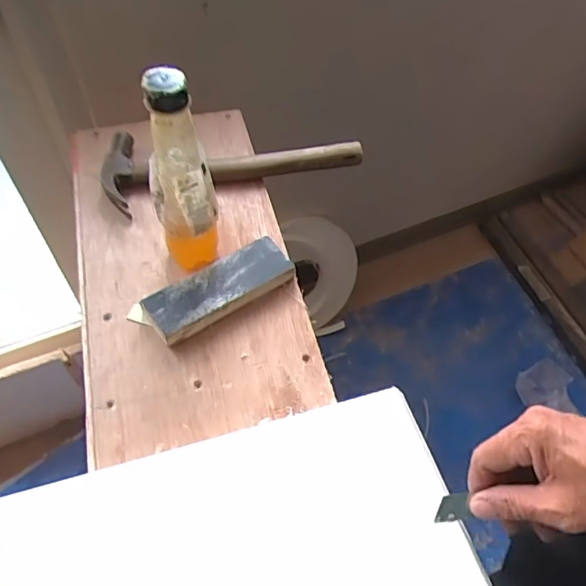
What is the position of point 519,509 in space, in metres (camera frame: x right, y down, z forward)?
(0.154, 0.148, 0.348)

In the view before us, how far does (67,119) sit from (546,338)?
132.3 centimetres

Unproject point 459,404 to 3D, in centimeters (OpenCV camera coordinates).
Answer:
(42.3, 28.4, 129.9)

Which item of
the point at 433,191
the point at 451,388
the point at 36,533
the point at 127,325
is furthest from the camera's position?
the point at 433,191

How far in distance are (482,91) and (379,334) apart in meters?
0.70

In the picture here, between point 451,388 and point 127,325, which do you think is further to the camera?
point 451,388

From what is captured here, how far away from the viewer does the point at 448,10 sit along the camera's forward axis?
1052 millimetres

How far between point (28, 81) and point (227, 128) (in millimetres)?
295

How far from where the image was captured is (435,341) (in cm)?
140.0

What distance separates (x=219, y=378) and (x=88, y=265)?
6.93 inches

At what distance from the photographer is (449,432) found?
1.25 m

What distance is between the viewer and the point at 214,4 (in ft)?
1.98

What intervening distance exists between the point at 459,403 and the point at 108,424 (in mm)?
1069

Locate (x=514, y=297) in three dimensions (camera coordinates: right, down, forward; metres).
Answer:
(0.671, 0.013, 1.549)

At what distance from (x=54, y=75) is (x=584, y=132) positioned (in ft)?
5.07

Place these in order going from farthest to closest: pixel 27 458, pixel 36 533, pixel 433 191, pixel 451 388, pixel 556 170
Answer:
pixel 556 170
pixel 433 191
pixel 451 388
pixel 27 458
pixel 36 533

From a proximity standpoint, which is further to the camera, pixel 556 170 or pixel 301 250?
pixel 556 170

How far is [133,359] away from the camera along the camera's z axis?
442mm

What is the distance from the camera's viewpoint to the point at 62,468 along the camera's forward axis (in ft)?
3.39

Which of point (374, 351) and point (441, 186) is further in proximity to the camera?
point (441, 186)

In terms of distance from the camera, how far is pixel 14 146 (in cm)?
79.2

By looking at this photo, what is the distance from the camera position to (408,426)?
414mm

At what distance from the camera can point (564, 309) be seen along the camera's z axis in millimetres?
1482
